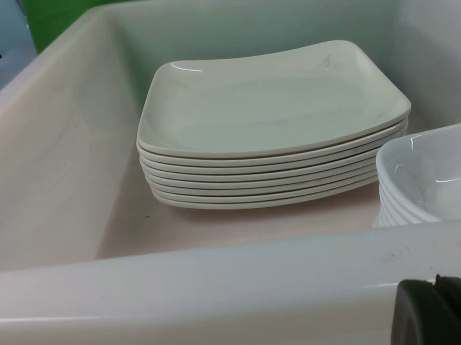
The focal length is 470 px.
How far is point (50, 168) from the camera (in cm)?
33.8
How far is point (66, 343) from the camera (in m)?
0.141
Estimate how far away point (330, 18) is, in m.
0.561
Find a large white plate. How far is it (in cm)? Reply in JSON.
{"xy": [296, 100], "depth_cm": 47.9}
